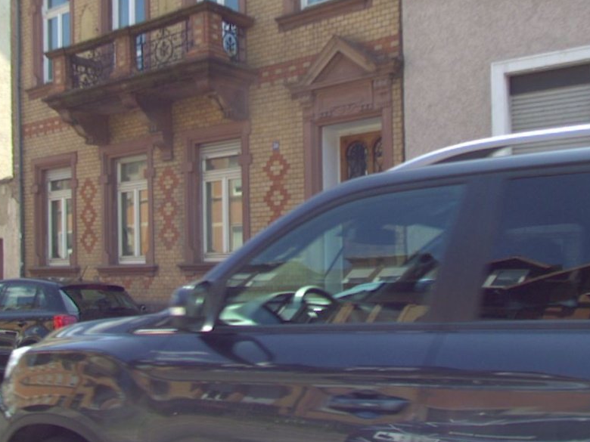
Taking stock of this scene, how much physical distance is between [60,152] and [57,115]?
1672mm

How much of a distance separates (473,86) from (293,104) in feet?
8.99

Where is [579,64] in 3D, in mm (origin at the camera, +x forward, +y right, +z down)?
(9317, 3281, -1764)

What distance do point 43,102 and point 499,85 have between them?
368 inches

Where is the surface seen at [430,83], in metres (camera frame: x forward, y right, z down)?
(10.27, 1.75, -1.75)

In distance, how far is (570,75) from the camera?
373 inches

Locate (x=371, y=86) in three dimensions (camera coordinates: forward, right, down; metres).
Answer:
(10.76, 1.02, -1.81)

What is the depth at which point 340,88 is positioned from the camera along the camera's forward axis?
36.2 ft

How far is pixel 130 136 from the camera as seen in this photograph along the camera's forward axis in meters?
13.6

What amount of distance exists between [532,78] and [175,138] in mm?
5905

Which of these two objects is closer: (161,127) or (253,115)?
(253,115)

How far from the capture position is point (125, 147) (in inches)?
534

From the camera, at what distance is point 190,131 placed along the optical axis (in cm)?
1274

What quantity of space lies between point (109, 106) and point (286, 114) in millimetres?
3392

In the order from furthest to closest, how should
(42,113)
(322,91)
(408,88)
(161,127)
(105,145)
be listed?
(42,113)
(105,145)
(161,127)
(322,91)
(408,88)

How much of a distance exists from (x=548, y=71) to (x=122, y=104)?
6472 millimetres

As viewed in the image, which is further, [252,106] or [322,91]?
[252,106]

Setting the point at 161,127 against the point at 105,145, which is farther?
the point at 105,145

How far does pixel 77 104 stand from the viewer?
42.0ft

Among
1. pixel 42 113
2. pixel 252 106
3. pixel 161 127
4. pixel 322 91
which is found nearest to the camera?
pixel 322 91

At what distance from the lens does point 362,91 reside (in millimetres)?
10833

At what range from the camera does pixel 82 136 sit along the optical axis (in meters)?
13.5

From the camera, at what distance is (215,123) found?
12.4m
